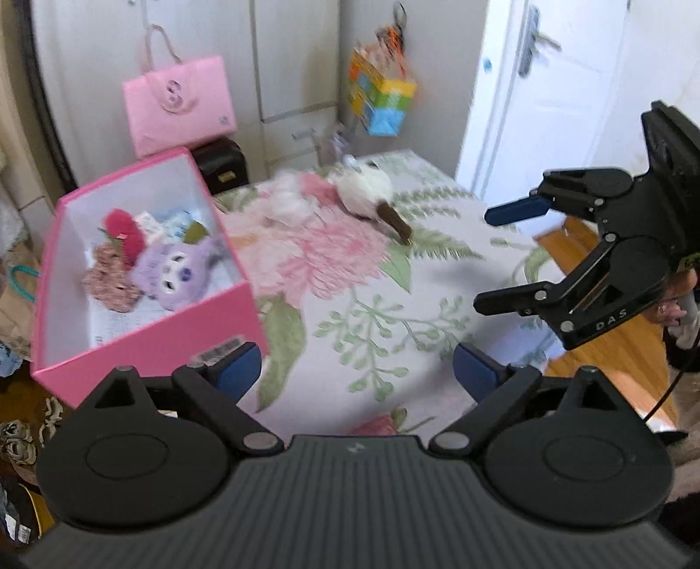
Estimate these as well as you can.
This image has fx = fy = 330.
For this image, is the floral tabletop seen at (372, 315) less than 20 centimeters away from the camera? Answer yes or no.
no
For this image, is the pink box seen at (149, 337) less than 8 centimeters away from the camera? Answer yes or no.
no
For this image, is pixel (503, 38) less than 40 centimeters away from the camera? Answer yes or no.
no
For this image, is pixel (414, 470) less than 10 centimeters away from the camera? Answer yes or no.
yes
